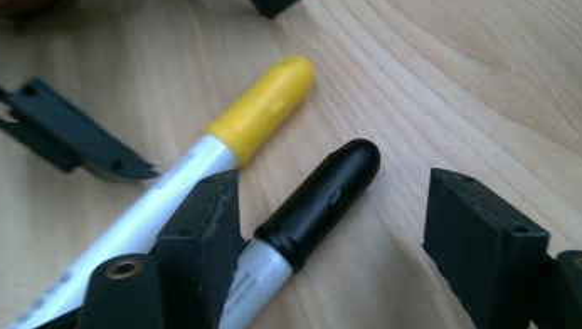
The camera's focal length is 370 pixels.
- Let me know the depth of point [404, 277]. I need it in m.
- about 0.107 m
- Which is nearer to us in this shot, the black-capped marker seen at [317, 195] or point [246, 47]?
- the black-capped marker seen at [317, 195]
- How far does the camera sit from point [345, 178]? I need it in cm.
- about 10.7 cm
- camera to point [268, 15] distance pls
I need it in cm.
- about 16.3 cm
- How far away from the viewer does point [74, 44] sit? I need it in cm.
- about 15.8 cm
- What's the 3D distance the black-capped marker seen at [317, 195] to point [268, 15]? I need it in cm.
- about 9.7 cm
